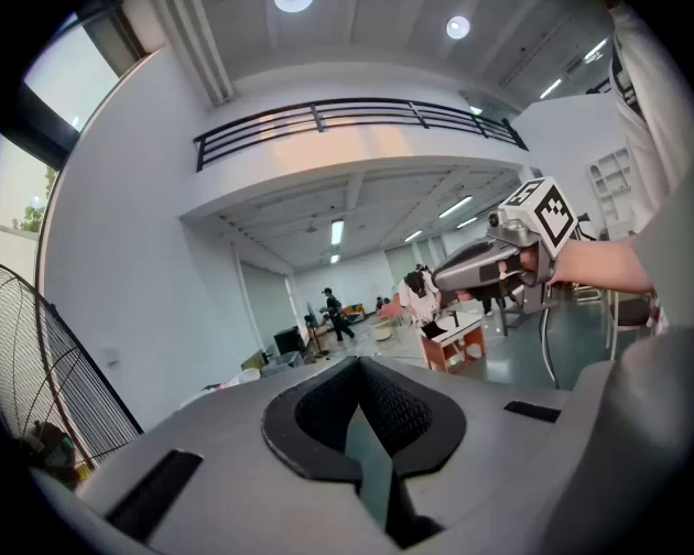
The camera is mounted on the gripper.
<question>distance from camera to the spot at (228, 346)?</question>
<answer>1.62m.</answer>
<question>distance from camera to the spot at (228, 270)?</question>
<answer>2.14m.</answer>
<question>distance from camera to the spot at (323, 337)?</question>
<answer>4.68m.</answer>
